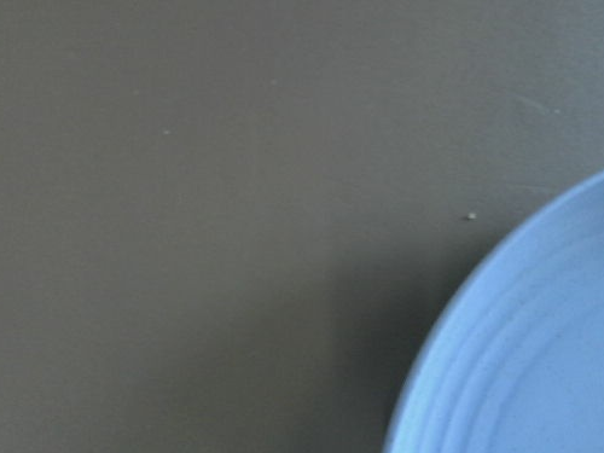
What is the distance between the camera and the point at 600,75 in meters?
0.187

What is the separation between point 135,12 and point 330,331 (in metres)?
0.112

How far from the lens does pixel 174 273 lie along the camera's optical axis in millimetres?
171

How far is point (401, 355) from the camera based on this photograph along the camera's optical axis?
17.7cm

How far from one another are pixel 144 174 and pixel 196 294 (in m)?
0.039

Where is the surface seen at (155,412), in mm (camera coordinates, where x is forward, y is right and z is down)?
(169, -44, 56)

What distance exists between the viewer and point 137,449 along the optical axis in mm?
168

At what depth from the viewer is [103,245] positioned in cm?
16.9

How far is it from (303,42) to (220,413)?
117 mm

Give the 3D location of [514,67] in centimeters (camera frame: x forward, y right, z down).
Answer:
(18.4, 7.0, -5.2)

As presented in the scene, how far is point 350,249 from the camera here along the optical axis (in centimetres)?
17.6

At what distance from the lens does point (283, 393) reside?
0.172 m

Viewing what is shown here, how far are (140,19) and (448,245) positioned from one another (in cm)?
11.6

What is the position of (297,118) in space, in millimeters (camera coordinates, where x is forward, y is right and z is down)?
(176, -1, -33)

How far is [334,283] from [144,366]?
62 millimetres

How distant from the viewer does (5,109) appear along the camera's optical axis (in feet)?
0.547

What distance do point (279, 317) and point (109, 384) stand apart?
5.4 centimetres

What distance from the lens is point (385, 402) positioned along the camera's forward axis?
0.176 metres
